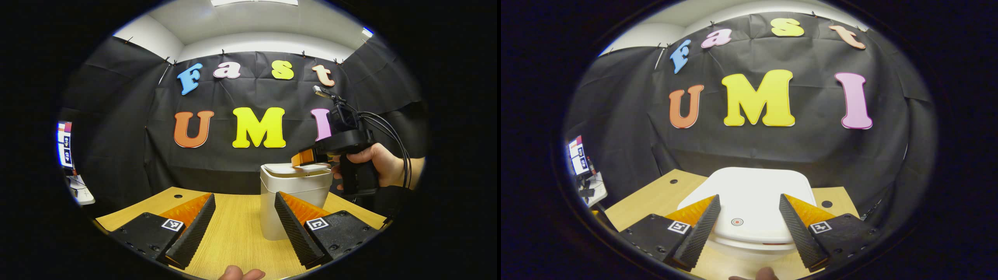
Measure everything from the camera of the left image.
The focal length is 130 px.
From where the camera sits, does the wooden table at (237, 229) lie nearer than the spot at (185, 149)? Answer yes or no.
Yes
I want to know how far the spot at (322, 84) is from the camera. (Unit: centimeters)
Estimated at 74.3 cm.
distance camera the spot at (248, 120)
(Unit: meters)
About 0.777 m.
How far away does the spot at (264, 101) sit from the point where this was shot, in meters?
Estimated at 0.783 m.
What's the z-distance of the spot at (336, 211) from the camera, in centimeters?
Approximately 37.1 cm.
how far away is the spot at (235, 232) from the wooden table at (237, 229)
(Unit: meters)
Close to 0.023 m.
